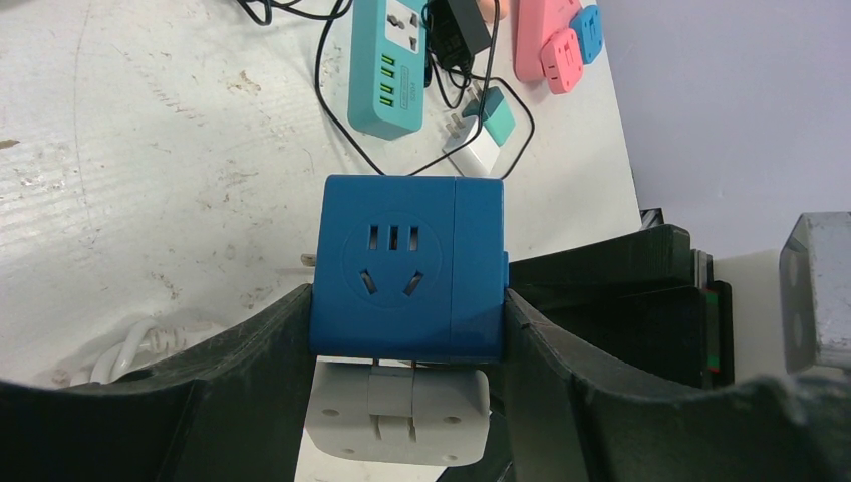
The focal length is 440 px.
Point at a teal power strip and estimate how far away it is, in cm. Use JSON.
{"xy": [388, 32], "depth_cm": 31.6}
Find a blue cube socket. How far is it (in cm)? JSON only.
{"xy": [411, 258], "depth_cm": 13.5}
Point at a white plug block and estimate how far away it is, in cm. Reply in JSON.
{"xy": [391, 414], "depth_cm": 13.4}
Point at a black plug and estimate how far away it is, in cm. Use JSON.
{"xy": [459, 37], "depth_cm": 36.9}
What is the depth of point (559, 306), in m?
0.20
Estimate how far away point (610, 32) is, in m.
0.71
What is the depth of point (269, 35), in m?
0.28
